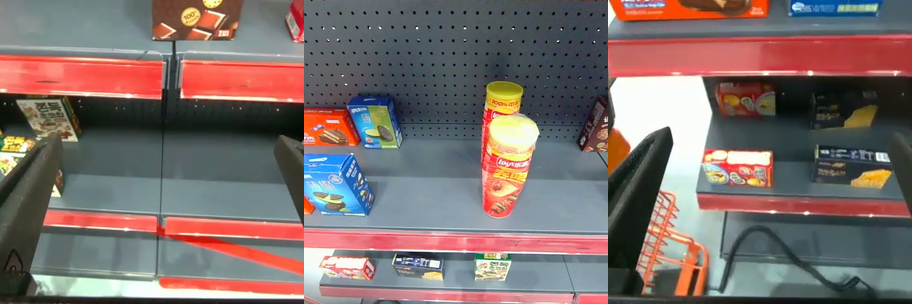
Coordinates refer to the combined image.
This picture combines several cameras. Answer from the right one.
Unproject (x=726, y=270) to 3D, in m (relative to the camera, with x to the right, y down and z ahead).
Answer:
(-0.116, 0.409, 0.941)

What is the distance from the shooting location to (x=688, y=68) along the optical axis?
32.4 centimetres

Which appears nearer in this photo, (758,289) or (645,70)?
(645,70)

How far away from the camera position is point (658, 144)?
0.367 feet

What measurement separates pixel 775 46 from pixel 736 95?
0.425 meters

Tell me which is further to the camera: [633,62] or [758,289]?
[758,289]

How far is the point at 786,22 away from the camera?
30.1 cm

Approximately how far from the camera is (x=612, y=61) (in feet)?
1.064

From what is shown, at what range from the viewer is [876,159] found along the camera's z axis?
1.847 ft

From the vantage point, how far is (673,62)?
0.323 metres

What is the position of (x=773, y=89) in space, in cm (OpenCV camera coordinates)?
(3.1, -15.4, 68.7)

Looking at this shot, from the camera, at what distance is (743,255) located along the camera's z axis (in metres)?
0.975

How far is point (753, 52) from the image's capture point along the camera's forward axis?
0.303m

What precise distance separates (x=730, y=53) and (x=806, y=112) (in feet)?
1.515

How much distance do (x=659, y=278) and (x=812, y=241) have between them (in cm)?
56.4

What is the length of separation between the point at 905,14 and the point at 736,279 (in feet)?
2.973

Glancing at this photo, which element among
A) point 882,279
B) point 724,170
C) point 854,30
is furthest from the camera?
point 882,279
